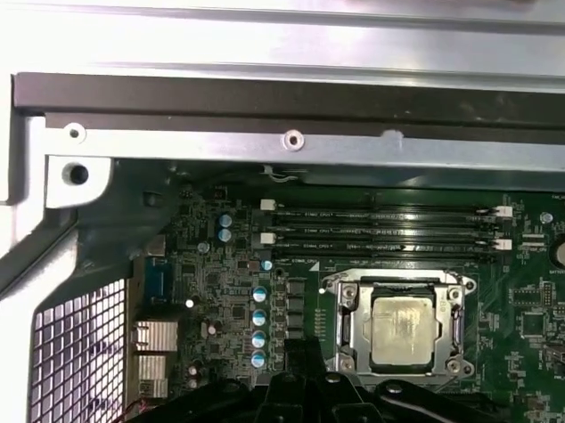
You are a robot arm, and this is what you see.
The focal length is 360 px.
Which sits closer to the camera, the point at (187,404) or the point at (382,80), in this frame?
=> The point at (187,404)
Which sits closer to the camera, the point at (322,394) or the point at (66,130), in this frame?
=> The point at (66,130)
How far from the camera would you say the point at (205,410) is?
=> About 0.095 meters
How far into the scene is the point at (234,131), counting from the camera?
=> About 0.081 meters
What is the distance between the point at (20,151) and the point at (322,394), measured point to point?
=> About 0.101 meters
depth of the point at (20,151)
=> About 0.081 meters
Measure the straight-line distance from the point at (382,80) to the point at (205,410).
=> About 0.244 meters
